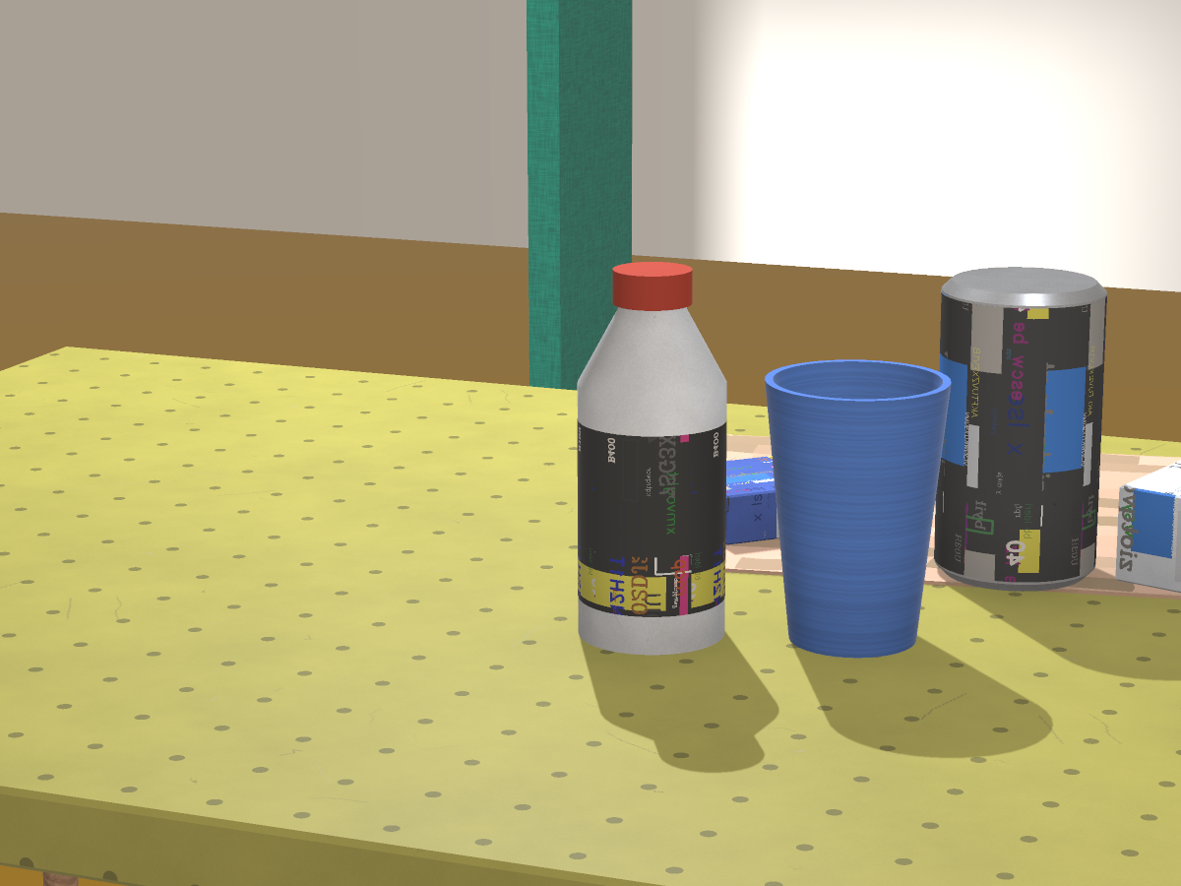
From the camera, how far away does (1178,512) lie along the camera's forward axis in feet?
3.737

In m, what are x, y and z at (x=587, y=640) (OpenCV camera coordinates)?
(-0.001, 0.076, 1.091)

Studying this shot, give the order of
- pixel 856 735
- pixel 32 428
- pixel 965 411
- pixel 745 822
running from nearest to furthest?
pixel 745 822 → pixel 856 735 → pixel 965 411 → pixel 32 428

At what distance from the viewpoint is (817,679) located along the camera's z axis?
1048 mm

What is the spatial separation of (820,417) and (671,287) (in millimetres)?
74

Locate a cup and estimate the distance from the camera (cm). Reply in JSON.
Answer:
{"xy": [855, 498], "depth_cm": 105.1}

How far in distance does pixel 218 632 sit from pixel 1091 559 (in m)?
0.353

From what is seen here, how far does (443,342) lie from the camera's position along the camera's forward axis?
17.250 feet

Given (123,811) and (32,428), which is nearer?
(123,811)

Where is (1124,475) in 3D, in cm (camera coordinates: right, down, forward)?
(24.8, 1.5, 132.6)

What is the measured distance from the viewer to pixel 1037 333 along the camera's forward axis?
111.9 cm

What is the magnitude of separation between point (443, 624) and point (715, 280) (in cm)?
475.4

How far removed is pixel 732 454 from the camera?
4.484 feet

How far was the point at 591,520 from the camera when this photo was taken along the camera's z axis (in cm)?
107.6

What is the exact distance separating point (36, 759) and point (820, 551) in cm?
29.7

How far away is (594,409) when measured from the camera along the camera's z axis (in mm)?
1064

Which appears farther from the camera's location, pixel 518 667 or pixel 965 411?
pixel 965 411

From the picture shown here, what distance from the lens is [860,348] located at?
519.1 cm
